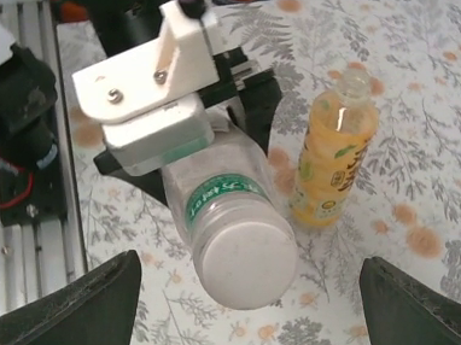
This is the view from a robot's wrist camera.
<question>What width must the gripper clear to close on the white cap at pixel column 245, row 247 in millimetres?</question>
<answer>Around 38 millimetres, I'd say.</answer>
<question>How far does the yellow bottle at pixel column 344, row 115 lie from the point of view of this shot in millimetres?</question>
<answer>Somewhere near 410 millimetres.</answer>
<question>The yellow bottle at pixel column 344, row 115 width in millimetres?</question>
<answer>It's about 56 millimetres across.</answer>
<question>Judging from the image, how far is the yellow bottle at pixel column 344, row 115 from the white cap at pixel column 245, row 247 in millimetres?</question>
<answer>They're about 263 millimetres apart.</answer>
